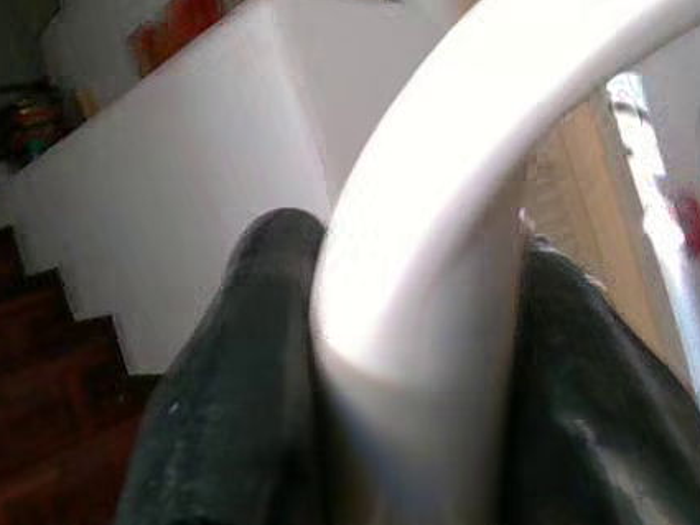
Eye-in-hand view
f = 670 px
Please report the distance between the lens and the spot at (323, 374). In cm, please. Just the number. 6.3
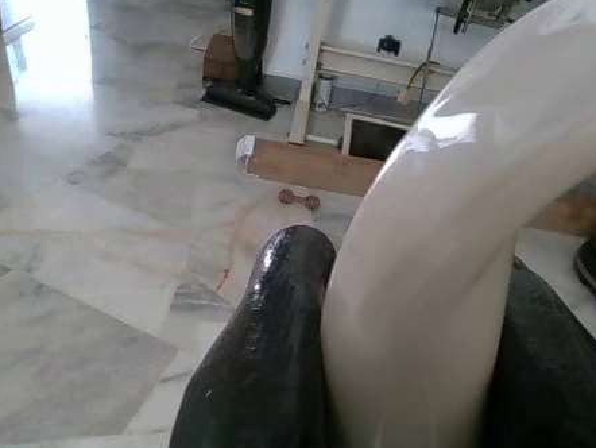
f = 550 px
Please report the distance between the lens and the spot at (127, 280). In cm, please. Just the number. 108.0
